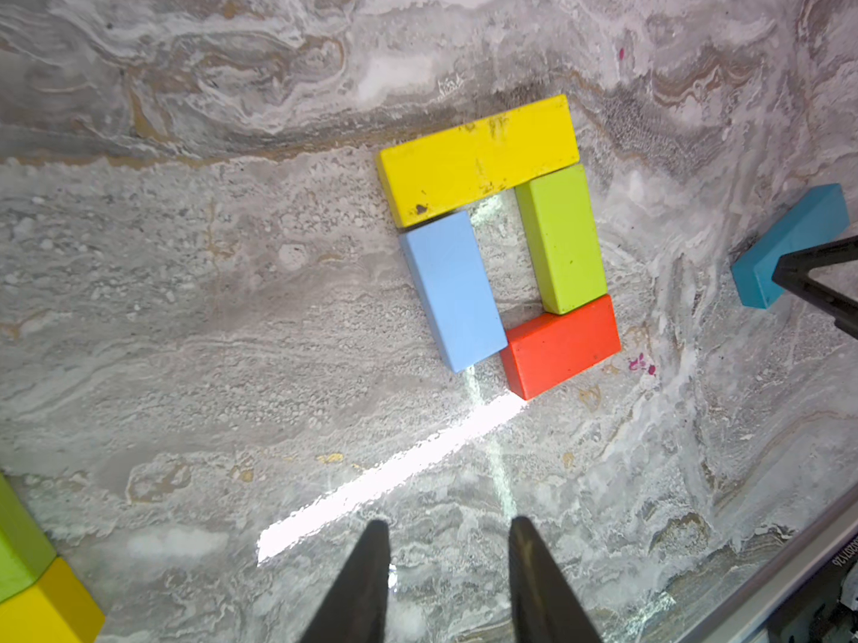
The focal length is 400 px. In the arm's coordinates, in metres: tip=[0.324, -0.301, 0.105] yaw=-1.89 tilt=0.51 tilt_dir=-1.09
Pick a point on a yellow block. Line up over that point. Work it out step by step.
Yellow block: pixel (464, 163)
Spot straight below the gripper: (375, 407)
Error right in the image ≈ 0.036 m
Error up in the image ≈ 0.098 m
Image right, in the arm's axes = (cos(yaw), sin(yaw)) = (cos(-1.89), sin(-1.89)) = (-0.314, -0.949)
Image up, in the arm's axes = (-sin(yaw), cos(yaw)) = (0.949, -0.314)
Move = error right · image right + error up · image up = 0.036 · (-0.314, -0.949) + 0.098 · (0.949, -0.314) = (0.082, -0.065) m
Goal = tip + move = (0.324, -0.301) + (0.082, -0.065) = (0.406, -0.366) m
Distance to move = √(0.082² + (-0.065)²) = 0.105 m
Lined up before the move (within 0.02 m)? 0.105 ≥ 0.02, so no
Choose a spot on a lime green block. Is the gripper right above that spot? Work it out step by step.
Lime green block: pixel (556, 213)
Spot straight below the gripper: (375, 407)
Error right in the image ≈ 0.082 m
Error up in the image ≈ 0.081 m
Image right, in the arm's axes = (cos(yaw), sin(yaw)) = (cos(-1.89), sin(-1.89)) = (-0.314, -0.949)
Image up, in the arm's axes = (-sin(yaw), cos(yaw)) = (0.949, -0.314)
Move = error right · image right + error up · image up = 0.082 · (-0.314, -0.949) + 0.081 · (0.949, -0.314) = (0.051, -0.103) m
Goal = tip + move = (0.324, -0.301) + (0.051, -0.103) = (0.375, -0.404) m
Distance to move = √(0.051² + (-0.103)²) = 0.115 m
Lined up (within 0.02 m)? 0.115 ≥ 0.02, so no
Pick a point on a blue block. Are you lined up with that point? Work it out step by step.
Blue block: pixel (816, 220)
Spot straight below the gripper: (375, 407)
Error right in the image ≈ 0.272 m
Error up in the image ≈ 0.082 m
Image right, in the arm's axes = (cos(yaw), sin(yaw)) = (cos(-1.89), sin(-1.89)) = (-0.314, -0.949)
Image up, in the arm's axes = (-sin(yaw), cos(yaw)) = (0.949, -0.314)
Move = error right · image right + error up · image up = 0.272 · (-0.314, -0.949) + 0.082 · (0.949, -0.314) = (-0.008, -0.284) m
Goal = tip + move = (0.324, -0.301) + (-0.008, -0.284) = (0.316, -0.585) m
Distance to move = √((-0.008)² + (-0.284)²) = 0.284 m
Lined up (within 0.02 m)? 0.284 ≥ 0.02, so no
